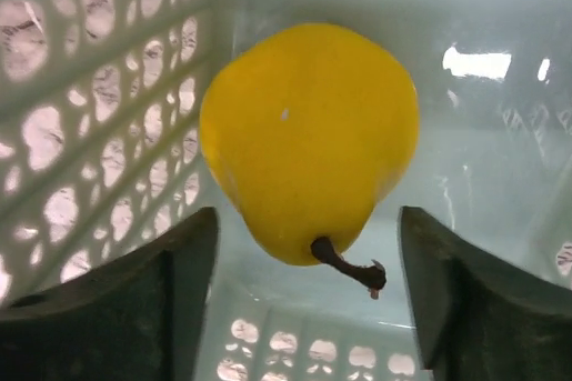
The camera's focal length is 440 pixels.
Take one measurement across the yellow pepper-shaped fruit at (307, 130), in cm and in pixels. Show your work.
True span: about 8.5 cm
Edge pixels: (278, 258), (332, 24)
Apparent span = sqrt((332 - 278)^2 + (258 - 24)^2) = 240 px
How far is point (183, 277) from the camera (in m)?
0.111
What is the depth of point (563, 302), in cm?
6.7
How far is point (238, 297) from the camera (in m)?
0.263
